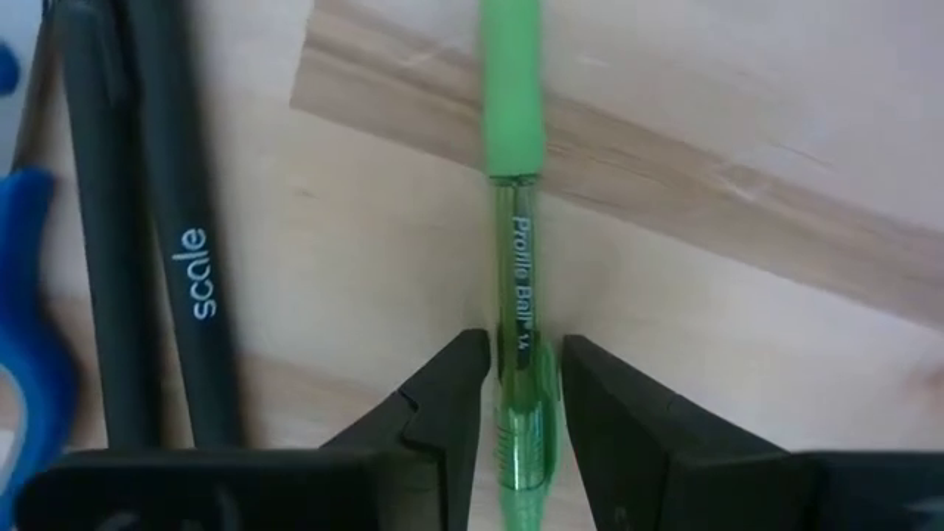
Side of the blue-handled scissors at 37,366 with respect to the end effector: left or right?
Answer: Left, judging by the image.
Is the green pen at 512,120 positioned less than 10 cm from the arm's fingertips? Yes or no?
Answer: yes
